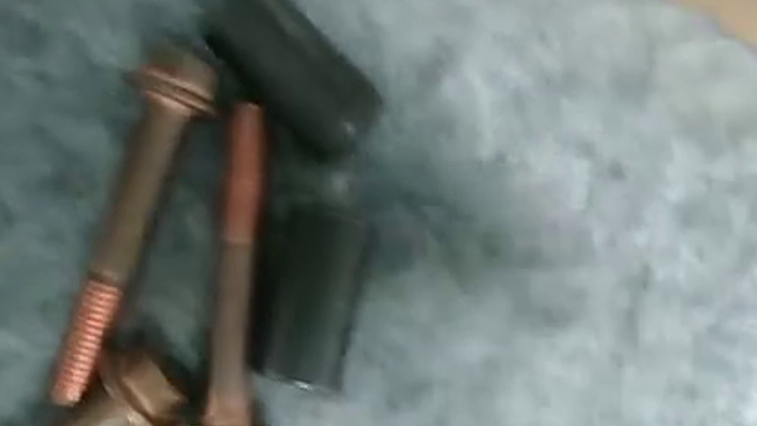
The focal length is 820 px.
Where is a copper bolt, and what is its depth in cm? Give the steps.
Pixel: (176, 81)
Endpoints: (104, 343), (186, 51)
Apparent size = sqrt((186 - 104)**2 + (343 - 51)**2) = 303 px
Physical size ~ 6.1 cm
Depth = focal length * physical size / apparent size = 820 * 6.1 / 303 = 16.5 cm
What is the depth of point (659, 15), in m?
0.174
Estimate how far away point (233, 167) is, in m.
0.168
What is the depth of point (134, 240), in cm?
16.8
